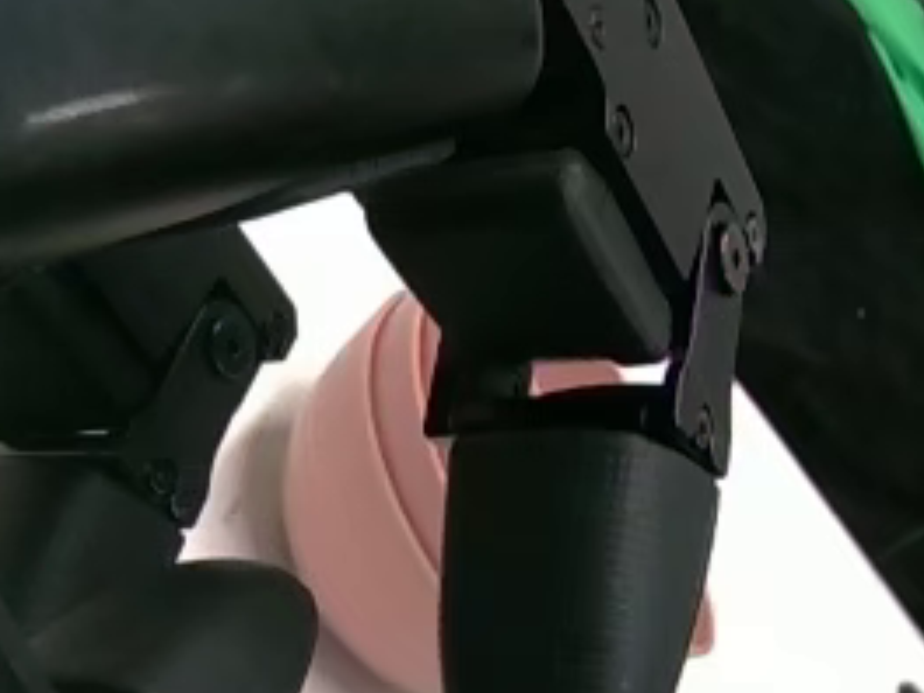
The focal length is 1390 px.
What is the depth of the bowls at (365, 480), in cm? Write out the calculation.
Actual span ≈ 8.1 cm
Edges: (365, 323), (365, 663)
Span in pixels = 663 − 323 = 340 px
Distance from the camera = focal length × actual span / span in pixels = 1390 × 8.1 / 340 = 33.1 cm
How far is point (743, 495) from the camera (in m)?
0.641
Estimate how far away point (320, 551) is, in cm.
33.1
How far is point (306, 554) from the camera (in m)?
0.335
